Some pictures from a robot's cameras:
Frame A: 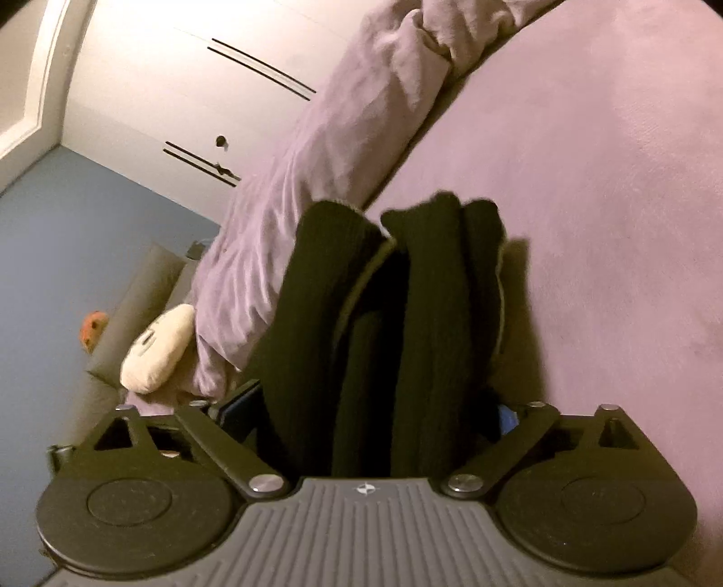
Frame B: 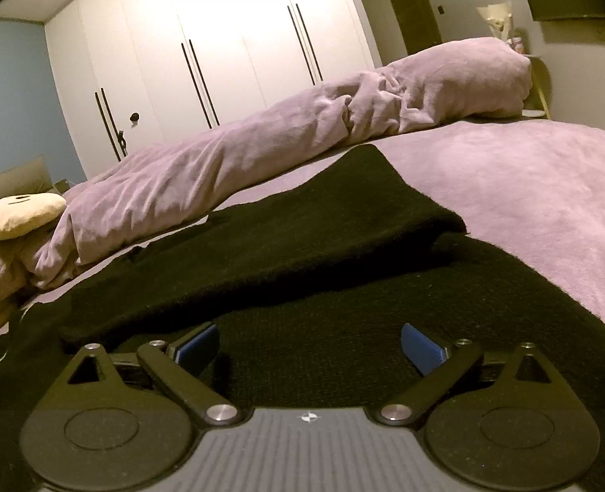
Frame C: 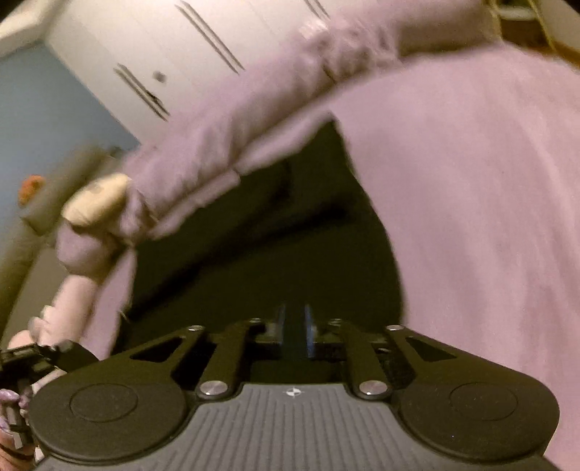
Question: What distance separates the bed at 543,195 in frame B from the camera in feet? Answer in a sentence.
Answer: Looking through the camera, the bed at 543,195 in frame B is about 0.7 feet away.

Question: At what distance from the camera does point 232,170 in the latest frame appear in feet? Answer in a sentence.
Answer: From where the picture was taken, point 232,170 in the latest frame is about 2.2 feet away.

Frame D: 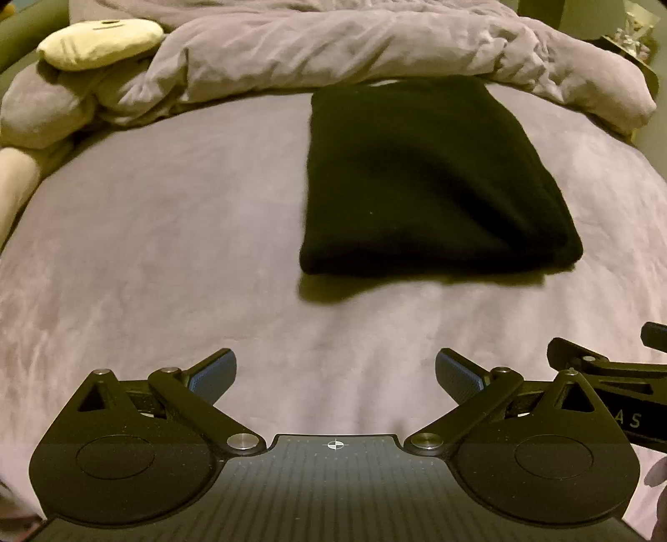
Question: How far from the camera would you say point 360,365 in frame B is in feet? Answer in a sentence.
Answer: The depth at point 360,365 in frame B is 0.4 feet.

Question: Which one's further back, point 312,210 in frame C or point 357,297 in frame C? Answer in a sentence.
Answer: Seen from the camera, of point 312,210 in frame C and point 357,297 in frame C the further one is point 312,210 in frame C.

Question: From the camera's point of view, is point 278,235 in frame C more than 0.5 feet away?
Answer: Yes

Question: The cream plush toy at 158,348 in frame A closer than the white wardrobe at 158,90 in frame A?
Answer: Yes

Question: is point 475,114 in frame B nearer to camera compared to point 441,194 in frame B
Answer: No

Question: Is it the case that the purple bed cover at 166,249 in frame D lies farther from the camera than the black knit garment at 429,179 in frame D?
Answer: Yes

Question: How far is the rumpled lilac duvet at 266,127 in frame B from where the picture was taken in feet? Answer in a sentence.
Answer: The rumpled lilac duvet at 266,127 in frame B sits 1.7 feet from the camera.

